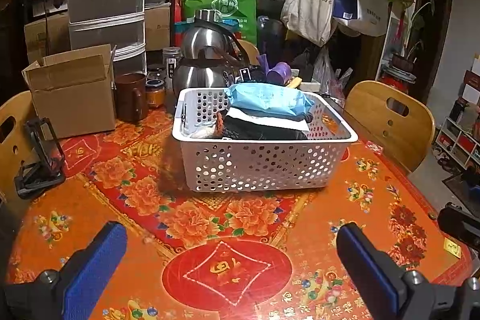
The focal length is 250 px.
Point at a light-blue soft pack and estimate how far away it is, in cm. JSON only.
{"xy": [270, 97], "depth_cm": 40.2}
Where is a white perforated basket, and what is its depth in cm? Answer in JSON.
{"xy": [262, 162], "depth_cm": 38.2}
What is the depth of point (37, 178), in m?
0.389
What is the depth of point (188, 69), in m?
0.595
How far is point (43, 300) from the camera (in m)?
0.052
